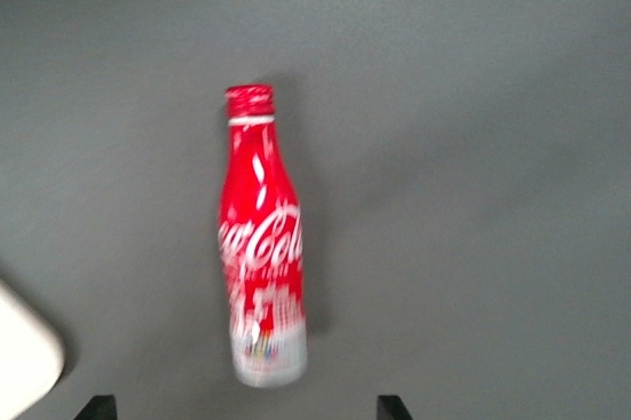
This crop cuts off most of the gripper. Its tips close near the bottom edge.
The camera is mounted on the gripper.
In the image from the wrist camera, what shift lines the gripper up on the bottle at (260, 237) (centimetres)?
Right: 0.4 cm, up: 4.8 cm.

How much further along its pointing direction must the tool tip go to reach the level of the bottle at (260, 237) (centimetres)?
About 11.0 cm.

